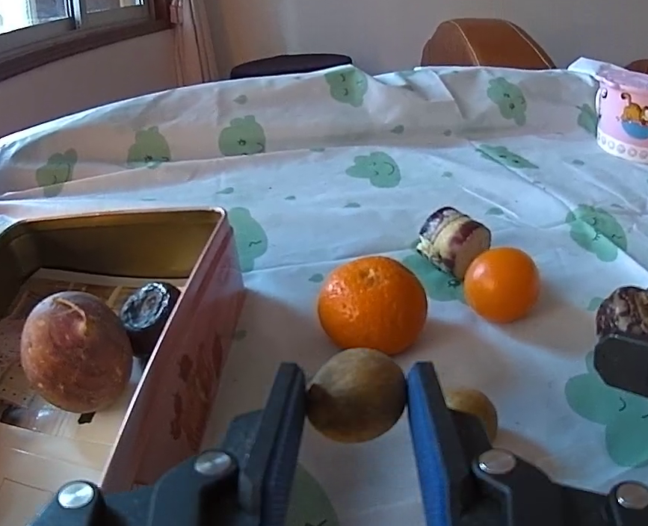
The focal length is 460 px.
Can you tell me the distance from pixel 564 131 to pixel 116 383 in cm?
49.3

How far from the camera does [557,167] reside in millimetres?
369

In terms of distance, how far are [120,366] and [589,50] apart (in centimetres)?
280.1

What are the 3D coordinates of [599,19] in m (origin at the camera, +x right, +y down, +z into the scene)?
(1.537, -1.393, 1.979)

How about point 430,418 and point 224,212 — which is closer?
point 430,418

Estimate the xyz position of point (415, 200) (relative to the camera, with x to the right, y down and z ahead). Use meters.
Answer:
(0.065, -0.045, 0.321)

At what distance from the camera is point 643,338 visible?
4.31 inches

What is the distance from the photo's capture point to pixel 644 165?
0.38 meters

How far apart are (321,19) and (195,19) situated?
69.3 cm

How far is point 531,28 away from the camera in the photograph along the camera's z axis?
2107 millimetres

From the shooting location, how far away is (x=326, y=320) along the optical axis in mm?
190

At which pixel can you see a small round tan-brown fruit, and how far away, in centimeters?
(356, 394), 11.5 centimeters

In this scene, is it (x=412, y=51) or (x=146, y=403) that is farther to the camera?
(x=412, y=51)

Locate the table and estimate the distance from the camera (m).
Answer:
[519, 169], 0.363 m

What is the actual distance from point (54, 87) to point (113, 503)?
168.6cm

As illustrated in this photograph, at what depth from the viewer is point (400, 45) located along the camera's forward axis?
7.547ft

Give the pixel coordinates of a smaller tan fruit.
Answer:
(474,409)

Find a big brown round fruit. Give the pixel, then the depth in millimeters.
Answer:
(75,352), 149 millimeters

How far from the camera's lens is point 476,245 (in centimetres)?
22.8

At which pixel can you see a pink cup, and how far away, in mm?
(638, 113), 359 mm

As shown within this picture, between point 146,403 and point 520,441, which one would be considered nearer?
point 146,403

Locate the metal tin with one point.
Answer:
(190,299)

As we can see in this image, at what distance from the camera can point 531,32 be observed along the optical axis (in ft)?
6.94
